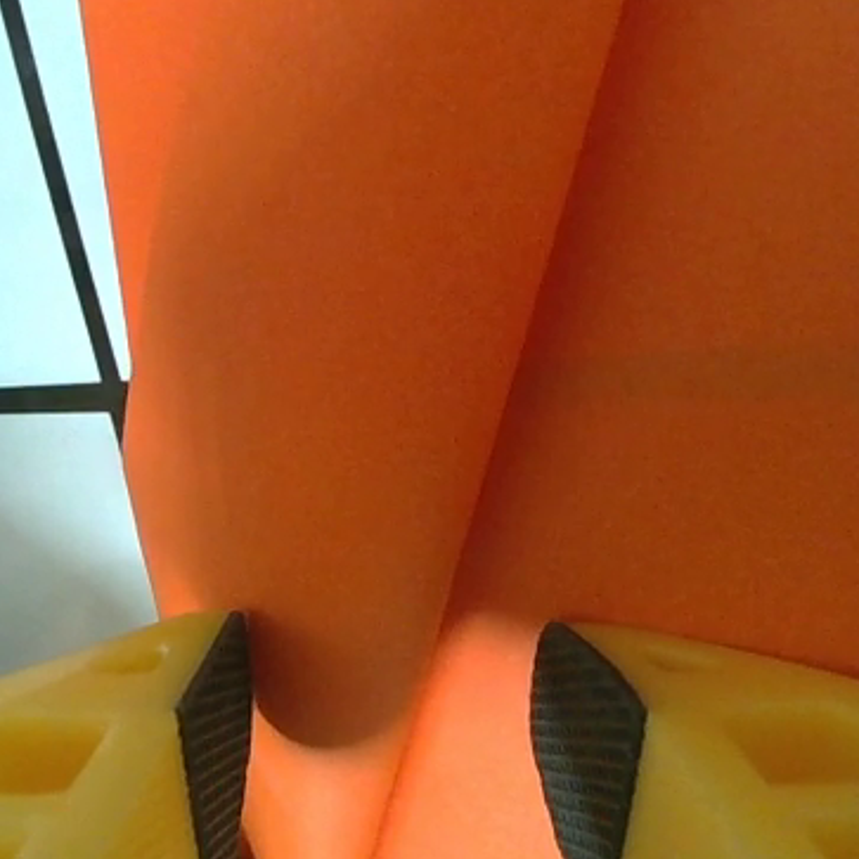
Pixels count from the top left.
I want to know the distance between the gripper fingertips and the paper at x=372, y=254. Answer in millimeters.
44
